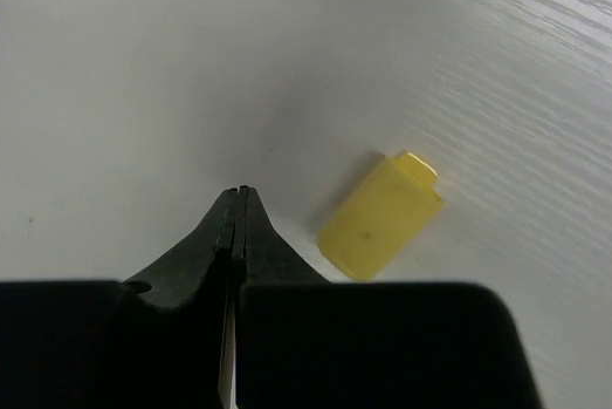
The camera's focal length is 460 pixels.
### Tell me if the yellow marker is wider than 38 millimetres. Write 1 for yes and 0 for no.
0

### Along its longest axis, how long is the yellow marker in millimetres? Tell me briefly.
Maybe 46 millimetres.

